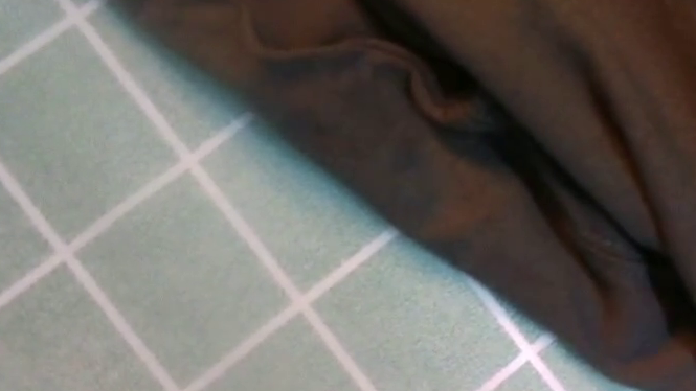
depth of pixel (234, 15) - 25 cm.
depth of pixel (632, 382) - 25 cm.
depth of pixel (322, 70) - 25 cm.
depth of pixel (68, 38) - 26 cm.
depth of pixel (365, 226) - 26 cm.
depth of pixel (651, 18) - 25 cm.
